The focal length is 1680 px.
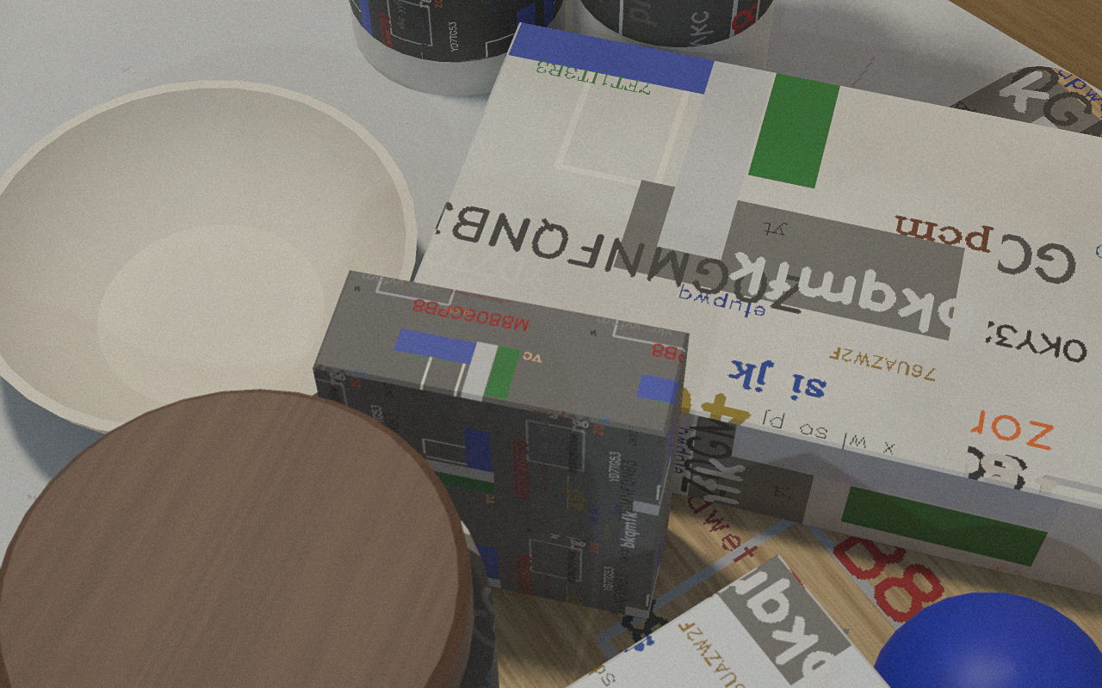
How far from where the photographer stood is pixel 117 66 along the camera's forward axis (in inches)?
20.86

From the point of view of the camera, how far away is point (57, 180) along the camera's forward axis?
1.542 ft

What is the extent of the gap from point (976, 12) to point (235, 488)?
0.766 m

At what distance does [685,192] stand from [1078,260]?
102mm

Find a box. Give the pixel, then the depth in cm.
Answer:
(524,427), 35.8 cm

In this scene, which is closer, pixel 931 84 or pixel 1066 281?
pixel 1066 281

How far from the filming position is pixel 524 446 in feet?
1.196

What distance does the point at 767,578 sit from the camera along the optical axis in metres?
0.344

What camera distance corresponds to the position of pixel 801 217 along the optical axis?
441 millimetres

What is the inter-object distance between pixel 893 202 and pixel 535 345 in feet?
0.429

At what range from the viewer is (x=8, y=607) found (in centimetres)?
27.0

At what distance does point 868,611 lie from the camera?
0.421m

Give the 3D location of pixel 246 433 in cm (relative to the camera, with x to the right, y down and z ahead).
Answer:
(-5.2, 1.5, 28.8)

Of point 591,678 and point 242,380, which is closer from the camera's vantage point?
point 591,678

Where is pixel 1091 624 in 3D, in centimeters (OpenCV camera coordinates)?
(13.4, 7.0, 41.9)

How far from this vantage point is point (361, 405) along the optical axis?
366 millimetres

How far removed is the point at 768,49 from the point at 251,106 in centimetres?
16.5

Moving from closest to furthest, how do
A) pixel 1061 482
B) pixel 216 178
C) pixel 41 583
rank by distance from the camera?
1. pixel 41 583
2. pixel 1061 482
3. pixel 216 178
